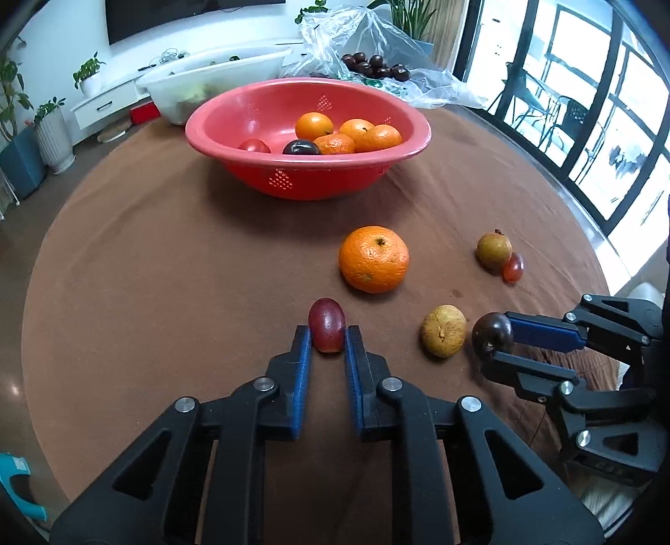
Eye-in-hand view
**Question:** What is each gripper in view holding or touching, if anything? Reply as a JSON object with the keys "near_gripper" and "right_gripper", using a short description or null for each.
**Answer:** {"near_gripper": "dark red grape-like fruit", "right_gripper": "dark round fruit"}

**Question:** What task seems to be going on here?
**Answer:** Fruit on the table seems to be getting picked up, probably to be sorted into containers.

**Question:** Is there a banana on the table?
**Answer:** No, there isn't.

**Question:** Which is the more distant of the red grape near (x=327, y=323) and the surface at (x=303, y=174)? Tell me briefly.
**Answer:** That would be the surface at (x=303, y=174).

